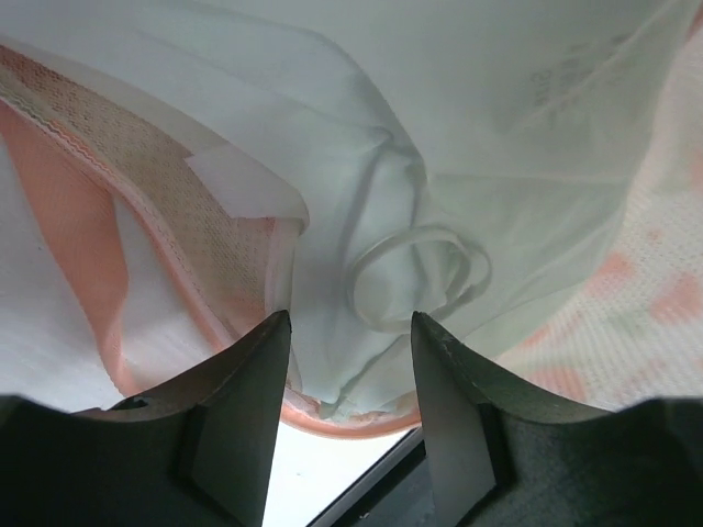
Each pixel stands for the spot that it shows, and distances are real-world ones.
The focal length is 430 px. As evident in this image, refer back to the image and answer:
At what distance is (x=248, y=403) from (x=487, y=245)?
0.346ft

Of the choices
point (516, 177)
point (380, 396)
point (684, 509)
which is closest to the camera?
point (684, 509)

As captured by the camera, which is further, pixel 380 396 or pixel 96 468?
pixel 380 396

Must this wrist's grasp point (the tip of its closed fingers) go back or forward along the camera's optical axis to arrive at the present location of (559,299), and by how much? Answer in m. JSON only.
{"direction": "forward", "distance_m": 0.031}

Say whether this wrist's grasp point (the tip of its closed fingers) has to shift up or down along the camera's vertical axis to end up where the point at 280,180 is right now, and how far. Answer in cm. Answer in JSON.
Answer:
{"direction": "up", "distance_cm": 4.6}

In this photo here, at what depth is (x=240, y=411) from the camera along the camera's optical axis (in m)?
0.09

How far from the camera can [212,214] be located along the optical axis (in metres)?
0.14

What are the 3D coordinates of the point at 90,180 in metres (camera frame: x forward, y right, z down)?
(0.119, -0.073, -0.025)

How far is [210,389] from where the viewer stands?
81 millimetres

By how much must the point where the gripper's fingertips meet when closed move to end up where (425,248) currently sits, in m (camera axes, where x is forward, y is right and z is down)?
(0.003, 0.027, -0.025)

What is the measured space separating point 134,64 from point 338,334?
106mm

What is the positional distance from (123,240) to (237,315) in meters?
0.04

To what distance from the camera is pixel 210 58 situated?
0.12 meters

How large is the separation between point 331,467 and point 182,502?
0.20m

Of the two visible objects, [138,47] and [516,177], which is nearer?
[138,47]

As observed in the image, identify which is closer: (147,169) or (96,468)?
(96,468)

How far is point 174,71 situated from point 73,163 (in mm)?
37

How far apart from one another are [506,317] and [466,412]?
11.3 cm

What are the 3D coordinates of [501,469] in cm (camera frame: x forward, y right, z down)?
(5.9, 2.0, 2.7)

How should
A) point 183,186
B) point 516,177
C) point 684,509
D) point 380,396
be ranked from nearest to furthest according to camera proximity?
point 684,509, point 183,186, point 516,177, point 380,396

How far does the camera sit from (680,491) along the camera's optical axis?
0.03m

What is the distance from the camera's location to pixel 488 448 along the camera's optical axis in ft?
0.21

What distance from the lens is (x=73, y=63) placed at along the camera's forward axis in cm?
10.4

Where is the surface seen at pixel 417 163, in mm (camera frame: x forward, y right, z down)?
(140, 21, -35)

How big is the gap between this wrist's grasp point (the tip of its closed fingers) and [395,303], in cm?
2.0

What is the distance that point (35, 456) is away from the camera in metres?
0.04

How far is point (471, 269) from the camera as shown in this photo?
161 millimetres
